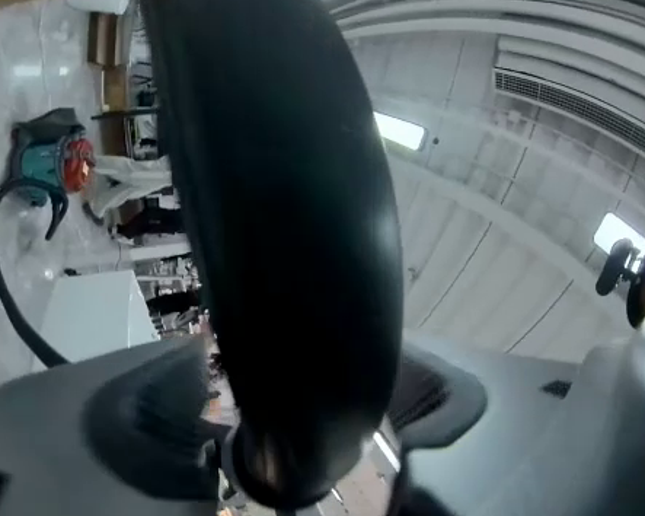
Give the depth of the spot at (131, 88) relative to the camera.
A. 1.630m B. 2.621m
A. 1.630m

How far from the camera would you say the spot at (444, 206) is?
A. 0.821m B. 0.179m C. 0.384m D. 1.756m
D. 1.756m

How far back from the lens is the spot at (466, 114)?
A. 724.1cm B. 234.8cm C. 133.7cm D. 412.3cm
C. 133.7cm

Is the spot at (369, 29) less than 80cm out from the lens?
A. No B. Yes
A. No

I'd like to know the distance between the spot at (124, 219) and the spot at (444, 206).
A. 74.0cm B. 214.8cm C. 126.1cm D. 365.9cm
D. 365.9cm

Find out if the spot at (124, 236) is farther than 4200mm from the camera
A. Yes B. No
B. No

